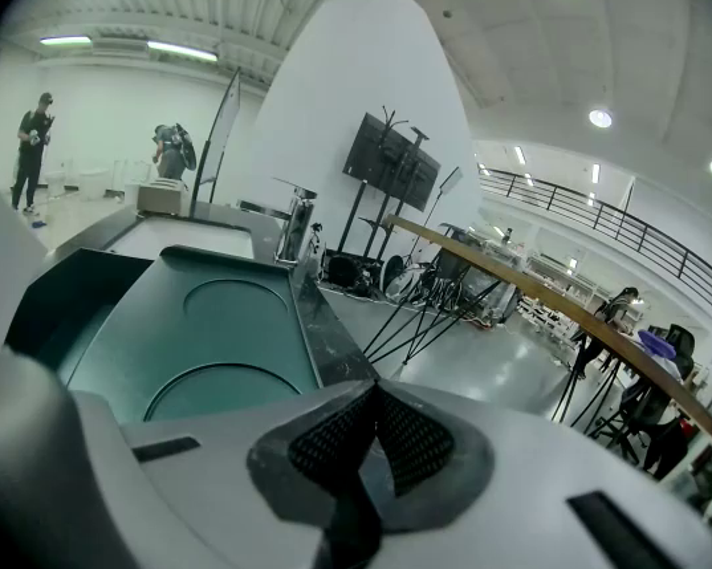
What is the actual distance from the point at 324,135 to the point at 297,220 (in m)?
1.78

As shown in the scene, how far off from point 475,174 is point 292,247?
3.78m

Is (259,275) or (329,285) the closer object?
(259,275)

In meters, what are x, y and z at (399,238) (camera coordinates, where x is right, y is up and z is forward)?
(0.587, 0.631, 2.615)

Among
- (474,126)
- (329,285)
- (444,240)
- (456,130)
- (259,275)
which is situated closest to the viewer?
(259,275)

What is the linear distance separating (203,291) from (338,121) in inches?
85.17

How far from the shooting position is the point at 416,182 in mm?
2139

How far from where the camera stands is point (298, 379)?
116 mm

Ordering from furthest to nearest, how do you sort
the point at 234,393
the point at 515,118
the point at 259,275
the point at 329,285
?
the point at 515,118 > the point at 329,285 > the point at 259,275 > the point at 234,393

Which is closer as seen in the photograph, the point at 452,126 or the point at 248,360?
the point at 248,360

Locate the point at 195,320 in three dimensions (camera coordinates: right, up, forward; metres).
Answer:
(-0.116, -0.026, 0.125)

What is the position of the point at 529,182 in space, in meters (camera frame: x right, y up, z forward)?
(4.694, 2.842, 3.913)

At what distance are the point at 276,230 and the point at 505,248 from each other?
93.92 inches

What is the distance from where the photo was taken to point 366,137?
5.601 feet

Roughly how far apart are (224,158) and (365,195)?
1824mm

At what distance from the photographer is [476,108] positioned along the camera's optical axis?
409.8cm

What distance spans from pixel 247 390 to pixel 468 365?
5.990 ft

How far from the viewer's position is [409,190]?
212.5cm

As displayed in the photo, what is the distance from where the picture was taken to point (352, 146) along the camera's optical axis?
172.1cm

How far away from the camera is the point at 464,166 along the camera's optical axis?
2.65 metres

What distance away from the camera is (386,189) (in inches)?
80.78

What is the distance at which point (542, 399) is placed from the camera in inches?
46.74

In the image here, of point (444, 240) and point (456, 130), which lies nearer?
point (444, 240)
